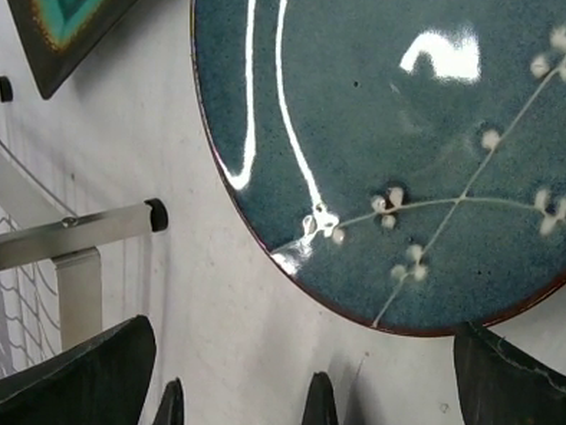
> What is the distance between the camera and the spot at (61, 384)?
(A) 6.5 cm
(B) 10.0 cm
(B) 10.0 cm
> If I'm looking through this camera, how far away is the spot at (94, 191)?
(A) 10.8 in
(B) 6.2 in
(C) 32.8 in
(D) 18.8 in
(D) 18.8 in
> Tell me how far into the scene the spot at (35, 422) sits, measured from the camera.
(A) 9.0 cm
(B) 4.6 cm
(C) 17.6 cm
(A) 9.0 cm
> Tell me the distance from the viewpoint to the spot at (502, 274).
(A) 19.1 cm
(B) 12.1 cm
(A) 19.1 cm
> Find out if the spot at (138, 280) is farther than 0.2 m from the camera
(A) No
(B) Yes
(B) Yes
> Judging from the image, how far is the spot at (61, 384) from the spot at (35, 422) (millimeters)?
10 mm
